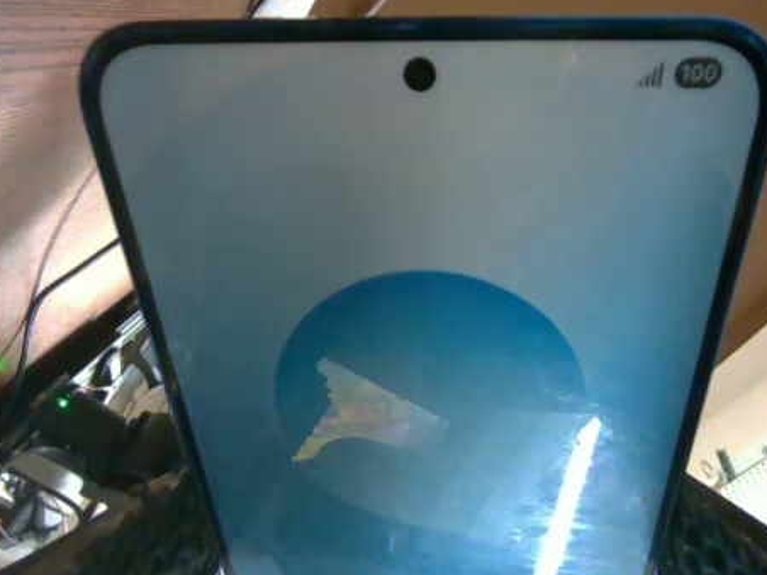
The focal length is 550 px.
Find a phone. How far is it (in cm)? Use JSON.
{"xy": [433, 200], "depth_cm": 6.7}
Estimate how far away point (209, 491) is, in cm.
8.5
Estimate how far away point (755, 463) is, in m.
2.45
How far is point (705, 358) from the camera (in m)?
0.07
